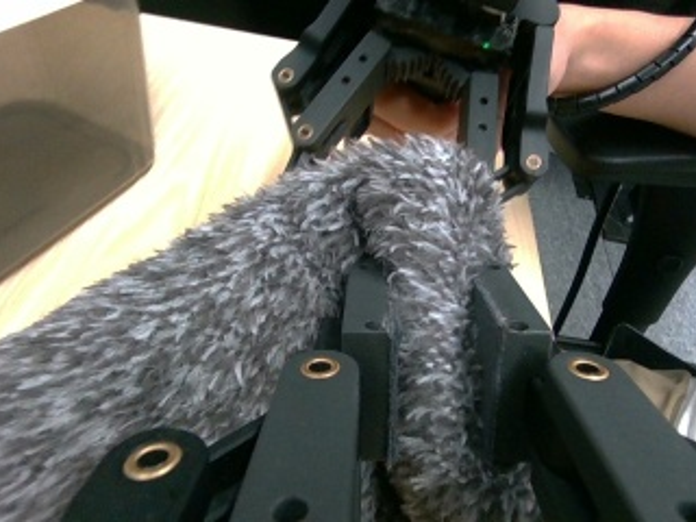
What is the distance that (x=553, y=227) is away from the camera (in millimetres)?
1294

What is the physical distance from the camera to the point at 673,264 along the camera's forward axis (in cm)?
42.2

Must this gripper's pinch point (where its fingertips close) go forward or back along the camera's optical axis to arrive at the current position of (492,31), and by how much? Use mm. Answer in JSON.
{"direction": "forward", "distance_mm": 48}

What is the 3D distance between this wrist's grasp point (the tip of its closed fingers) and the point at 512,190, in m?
0.07

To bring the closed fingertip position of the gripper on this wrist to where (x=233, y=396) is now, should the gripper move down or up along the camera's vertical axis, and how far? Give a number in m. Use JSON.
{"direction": "down", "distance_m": 0.019}

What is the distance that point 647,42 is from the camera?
0.855ft

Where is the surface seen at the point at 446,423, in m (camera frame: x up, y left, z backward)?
(-0.028, -0.017, -0.079)

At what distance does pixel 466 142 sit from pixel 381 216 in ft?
0.24

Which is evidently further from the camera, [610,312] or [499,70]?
[610,312]

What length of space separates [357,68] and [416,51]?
25 millimetres

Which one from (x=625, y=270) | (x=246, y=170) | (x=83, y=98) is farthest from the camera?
(x=625, y=270)

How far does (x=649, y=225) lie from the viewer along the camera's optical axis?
0.41m

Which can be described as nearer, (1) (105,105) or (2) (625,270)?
(1) (105,105)

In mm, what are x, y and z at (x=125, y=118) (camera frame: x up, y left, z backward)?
(80, 125, -275)

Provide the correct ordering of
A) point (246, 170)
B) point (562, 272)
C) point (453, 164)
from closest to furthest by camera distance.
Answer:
point (453, 164) < point (246, 170) < point (562, 272)

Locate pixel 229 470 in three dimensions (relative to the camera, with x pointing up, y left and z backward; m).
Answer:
(-0.029, 0.016, -0.066)

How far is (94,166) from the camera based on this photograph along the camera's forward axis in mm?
272

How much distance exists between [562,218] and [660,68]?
1144 millimetres

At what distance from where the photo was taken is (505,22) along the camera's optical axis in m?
0.16

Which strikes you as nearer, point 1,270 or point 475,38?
point 475,38

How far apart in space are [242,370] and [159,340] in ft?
0.05

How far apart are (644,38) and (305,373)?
0.981 ft

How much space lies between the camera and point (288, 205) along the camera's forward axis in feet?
0.33

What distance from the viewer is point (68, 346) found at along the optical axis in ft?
0.28

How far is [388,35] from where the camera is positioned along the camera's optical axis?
0.17 meters

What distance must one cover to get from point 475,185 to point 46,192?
0.24 metres

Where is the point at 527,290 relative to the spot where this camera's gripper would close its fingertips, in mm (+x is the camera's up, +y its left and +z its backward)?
(-11, -93, -171)
